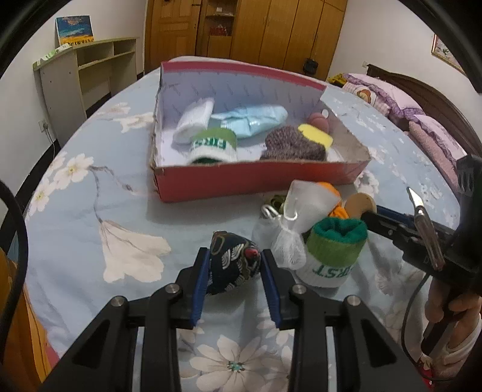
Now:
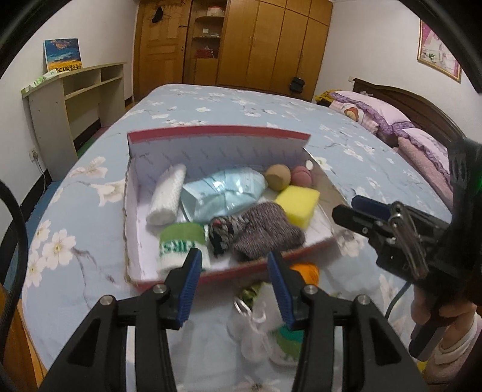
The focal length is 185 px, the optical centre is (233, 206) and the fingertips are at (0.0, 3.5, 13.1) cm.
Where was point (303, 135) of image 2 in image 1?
[320, 85]
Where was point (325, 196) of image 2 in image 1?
[341, 141]
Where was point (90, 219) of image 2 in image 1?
[111, 142]
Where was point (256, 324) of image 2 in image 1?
[289, 223]
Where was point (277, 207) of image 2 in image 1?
[300, 132]
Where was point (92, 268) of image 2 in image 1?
[109, 179]
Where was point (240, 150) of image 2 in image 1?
[263, 91]
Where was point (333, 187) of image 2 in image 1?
[348, 131]
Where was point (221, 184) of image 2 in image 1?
[246, 112]
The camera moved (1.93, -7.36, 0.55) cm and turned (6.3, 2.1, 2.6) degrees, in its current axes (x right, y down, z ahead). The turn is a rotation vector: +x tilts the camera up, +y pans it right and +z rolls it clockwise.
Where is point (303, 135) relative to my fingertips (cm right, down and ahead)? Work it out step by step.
Same point in image 1: (320, 85)
Lens distortion: too large to triangulate
Depth by eye ≈ 26.5 cm
Right of the camera ≈ 11.3 cm
Down from the camera ≈ -11.3 cm
From the fingertips = (right, down, depth) - fingertips = (11.3, -11.3, 26.5) - (0.0, 3.5, 13.1) = (11.3, -14.8, 13.4) cm
Is that point where the fingertips would close? no
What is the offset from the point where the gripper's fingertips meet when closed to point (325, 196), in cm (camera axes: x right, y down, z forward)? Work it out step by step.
Same point in image 1: (341, 141)
Lens distortion: too large to triangulate
Depth by eye ≈ 27.0 cm
Right of the camera ≈ 14.9 cm
Down from the camera ≈ -1.5 cm
From the fingertips = (right, down, depth) - fingertips = (14.9, -1.5, 27.0) - (0.0, 3.5, 13.1) = (14.9, -5.0, 13.9) cm
Is that point where the fingertips would close? no
